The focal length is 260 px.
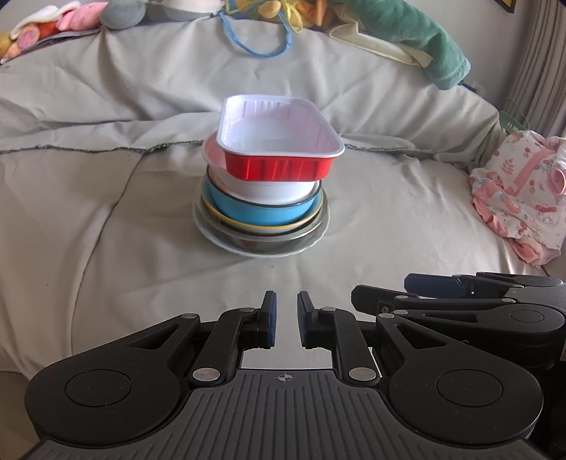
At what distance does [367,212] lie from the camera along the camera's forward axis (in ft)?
1.592

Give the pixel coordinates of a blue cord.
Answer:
[270,55]

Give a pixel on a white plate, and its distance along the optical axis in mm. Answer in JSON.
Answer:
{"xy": [262, 248], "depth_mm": 325}

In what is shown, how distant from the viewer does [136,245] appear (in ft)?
1.193

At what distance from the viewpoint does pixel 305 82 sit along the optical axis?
0.583 m

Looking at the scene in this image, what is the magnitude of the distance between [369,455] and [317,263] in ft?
1.177

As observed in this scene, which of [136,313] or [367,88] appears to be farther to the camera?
[367,88]

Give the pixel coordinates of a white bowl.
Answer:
(272, 188)

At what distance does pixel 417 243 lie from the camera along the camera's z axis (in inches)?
18.05

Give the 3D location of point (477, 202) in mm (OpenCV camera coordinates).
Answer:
(544, -92, 599)

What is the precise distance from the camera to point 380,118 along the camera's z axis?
0.678 m

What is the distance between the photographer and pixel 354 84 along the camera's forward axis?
0.597 m

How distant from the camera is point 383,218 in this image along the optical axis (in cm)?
48.3

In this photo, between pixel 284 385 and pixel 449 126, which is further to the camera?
pixel 449 126

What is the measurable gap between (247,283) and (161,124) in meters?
0.447

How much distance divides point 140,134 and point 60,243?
32.8cm

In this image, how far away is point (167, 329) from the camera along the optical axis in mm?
82

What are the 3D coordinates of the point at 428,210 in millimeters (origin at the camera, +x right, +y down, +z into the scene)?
(325, -55, 534)

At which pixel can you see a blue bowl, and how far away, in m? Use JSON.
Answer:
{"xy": [262, 212], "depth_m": 0.305}

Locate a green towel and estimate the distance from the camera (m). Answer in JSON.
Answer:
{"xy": [415, 43], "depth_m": 0.479}

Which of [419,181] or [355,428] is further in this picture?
[419,181]

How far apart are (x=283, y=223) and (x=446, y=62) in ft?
2.068

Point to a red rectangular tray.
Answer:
[279, 166]
